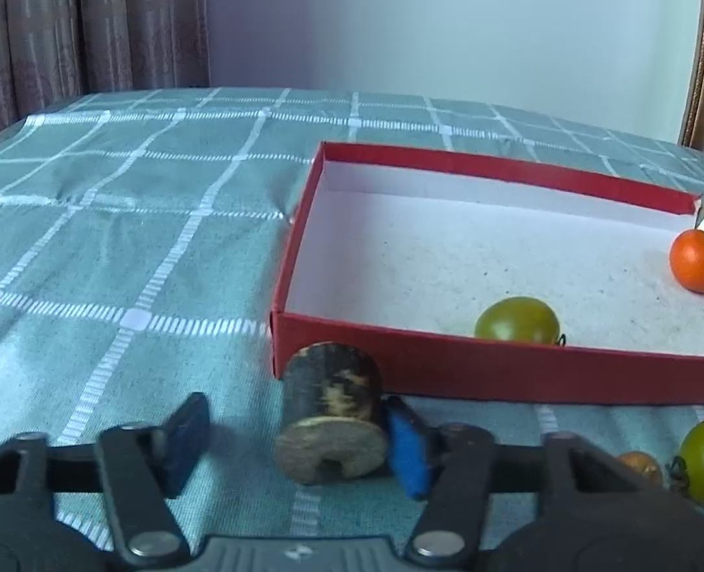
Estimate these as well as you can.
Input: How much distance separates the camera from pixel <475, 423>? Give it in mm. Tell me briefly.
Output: From where the picture was taken, pixel <475, 423> is about 173 mm away.
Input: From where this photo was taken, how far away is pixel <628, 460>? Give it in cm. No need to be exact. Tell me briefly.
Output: Looking through the camera, pixel <628, 460> is about 13 cm away.
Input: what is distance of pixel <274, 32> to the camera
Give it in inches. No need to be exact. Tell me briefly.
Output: The depth of pixel <274, 32> is 44 in.
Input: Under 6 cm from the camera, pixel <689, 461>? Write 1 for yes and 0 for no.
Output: 0
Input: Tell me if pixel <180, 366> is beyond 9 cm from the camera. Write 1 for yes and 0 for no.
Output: 1
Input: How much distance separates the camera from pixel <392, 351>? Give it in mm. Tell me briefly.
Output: Pixel <392, 351> lies at roughly 164 mm from the camera.
